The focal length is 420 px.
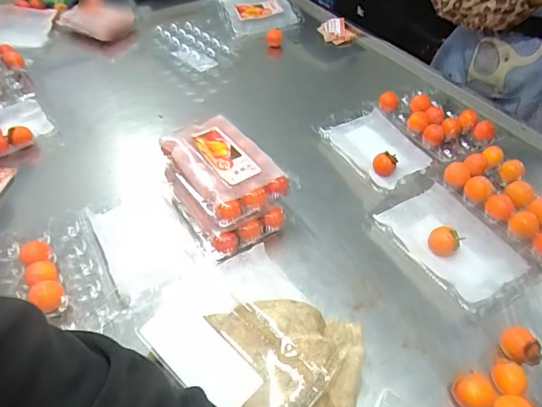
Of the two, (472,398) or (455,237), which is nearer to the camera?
(472,398)

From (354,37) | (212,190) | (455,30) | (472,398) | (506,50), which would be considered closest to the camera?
(472,398)

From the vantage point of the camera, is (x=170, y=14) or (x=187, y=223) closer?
(x=187, y=223)

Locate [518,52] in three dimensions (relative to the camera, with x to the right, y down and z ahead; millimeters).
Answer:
(512, -311, 859)

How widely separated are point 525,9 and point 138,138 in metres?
0.792

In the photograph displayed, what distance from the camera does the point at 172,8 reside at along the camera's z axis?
1387 millimetres

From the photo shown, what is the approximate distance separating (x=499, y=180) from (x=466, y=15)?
345mm

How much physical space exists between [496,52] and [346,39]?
404 millimetres

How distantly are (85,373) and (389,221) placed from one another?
21.39 inches

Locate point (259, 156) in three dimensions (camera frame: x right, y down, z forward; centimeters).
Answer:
(-1.8, -7.4, 65.8)

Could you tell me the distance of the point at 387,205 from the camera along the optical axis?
0.737 meters

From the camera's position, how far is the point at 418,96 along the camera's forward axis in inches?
34.74

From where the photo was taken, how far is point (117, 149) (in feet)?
2.833

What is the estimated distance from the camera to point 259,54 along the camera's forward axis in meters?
1.142

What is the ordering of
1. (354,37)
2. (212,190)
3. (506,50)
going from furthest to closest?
(354,37), (506,50), (212,190)

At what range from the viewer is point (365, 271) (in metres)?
0.635

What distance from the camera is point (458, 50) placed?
99.9 centimetres

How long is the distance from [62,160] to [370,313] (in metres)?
0.698

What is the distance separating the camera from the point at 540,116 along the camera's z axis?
2.936 ft

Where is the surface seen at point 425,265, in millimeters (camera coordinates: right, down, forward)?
(236, 94, 634)

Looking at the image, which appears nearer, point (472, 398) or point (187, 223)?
point (472, 398)

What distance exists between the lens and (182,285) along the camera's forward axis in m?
0.630

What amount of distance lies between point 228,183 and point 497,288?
429 millimetres
